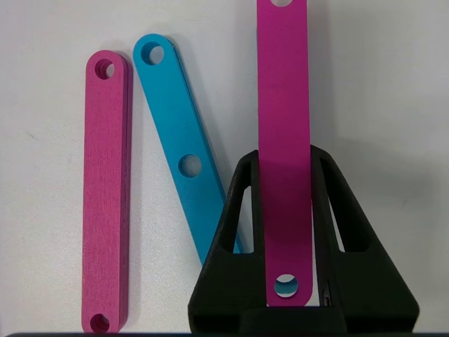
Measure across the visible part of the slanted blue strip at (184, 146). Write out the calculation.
Physical span ≈ 1.9 cm
Edge pixels: (164, 153), (207, 139)
Span in pixels = √((207 − 164)² + (153 − 139)²) = 45 px
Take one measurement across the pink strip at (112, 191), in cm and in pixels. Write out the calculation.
Physical span ≈ 2.0 cm
Edge pixels: (83, 191), (130, 192)
Span in pixels = √((130 − 83)² + (192 − 191)²) = 47 px
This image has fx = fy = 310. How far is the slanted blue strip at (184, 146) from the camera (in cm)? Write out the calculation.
Depth = focal length × physical span / span in pixels = 310 × 1.9 / 45 = 13.1 cm
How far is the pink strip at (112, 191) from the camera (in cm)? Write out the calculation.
Depth = focal length × physical span / span in pixels = 310 × 2.0 / 47 = 13.2 cm
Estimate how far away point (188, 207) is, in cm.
13.1
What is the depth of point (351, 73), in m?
0.130
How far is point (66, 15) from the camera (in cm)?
14.1
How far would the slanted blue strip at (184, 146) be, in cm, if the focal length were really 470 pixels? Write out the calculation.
Depth = focal length × physical span / span in pixels = 470 × 1.9 / 45 = 19.8 cm
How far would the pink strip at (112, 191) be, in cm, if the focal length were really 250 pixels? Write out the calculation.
Depth = focal length × physical span / span in pixels = 250 × 2.0 / 47 = 10.6 cm
